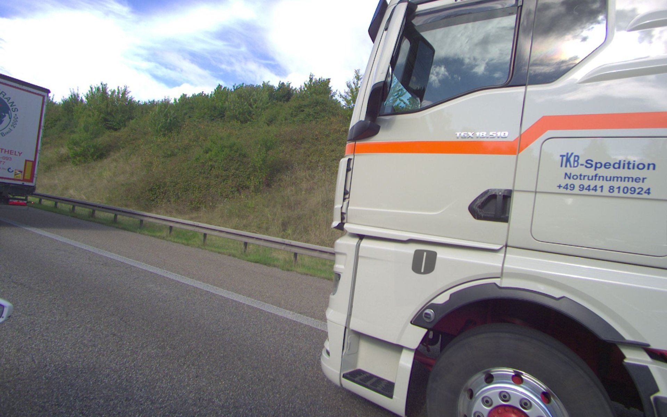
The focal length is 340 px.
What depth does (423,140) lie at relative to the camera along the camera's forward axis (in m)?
2.31

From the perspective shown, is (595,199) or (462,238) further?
(462,238)

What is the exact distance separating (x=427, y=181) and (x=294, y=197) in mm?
14868

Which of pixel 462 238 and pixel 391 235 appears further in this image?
pixel 391 235

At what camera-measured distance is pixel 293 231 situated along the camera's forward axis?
47.1 ft

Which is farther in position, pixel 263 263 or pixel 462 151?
pixel 263 263

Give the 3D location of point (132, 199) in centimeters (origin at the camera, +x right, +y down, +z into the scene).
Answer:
(-1242, -105, 2106)

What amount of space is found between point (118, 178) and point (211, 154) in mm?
10255

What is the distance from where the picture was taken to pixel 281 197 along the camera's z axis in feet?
58.2

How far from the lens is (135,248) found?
925 cm

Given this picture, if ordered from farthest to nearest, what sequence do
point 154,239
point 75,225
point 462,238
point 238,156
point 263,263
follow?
point 238,156 > point 75,225 > point 154,239 > point 263,263 > point 462,238

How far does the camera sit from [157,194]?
19555mm

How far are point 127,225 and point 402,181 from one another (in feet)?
50.7

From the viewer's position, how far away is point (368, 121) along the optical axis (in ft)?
8.48

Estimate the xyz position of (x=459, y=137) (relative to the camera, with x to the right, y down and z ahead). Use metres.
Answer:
(0.80, -0.50, 2.20)

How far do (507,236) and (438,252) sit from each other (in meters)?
0.41

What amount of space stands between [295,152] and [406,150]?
68.7ft

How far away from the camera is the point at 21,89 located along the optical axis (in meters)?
9.50

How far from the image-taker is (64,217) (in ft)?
47.8

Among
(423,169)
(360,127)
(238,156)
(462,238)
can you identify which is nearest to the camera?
(462,238)

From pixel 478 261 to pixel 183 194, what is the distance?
63.4 ft

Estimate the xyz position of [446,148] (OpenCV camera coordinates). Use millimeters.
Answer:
(726, -432, 2226)

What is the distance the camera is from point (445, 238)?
2215mm
